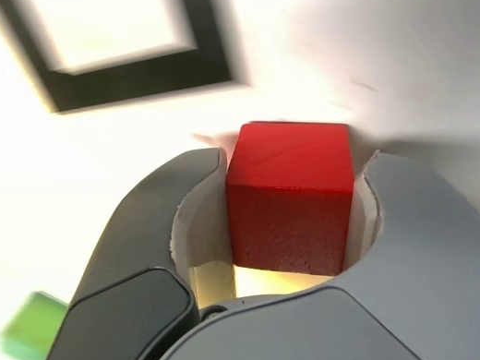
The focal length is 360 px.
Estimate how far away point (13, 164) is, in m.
0.203
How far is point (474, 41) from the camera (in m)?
0.110
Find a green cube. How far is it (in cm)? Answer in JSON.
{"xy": [31, 330], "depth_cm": 27.2}
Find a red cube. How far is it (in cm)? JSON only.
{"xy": [289, 205], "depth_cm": 11.1}
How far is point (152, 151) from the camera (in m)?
0.170
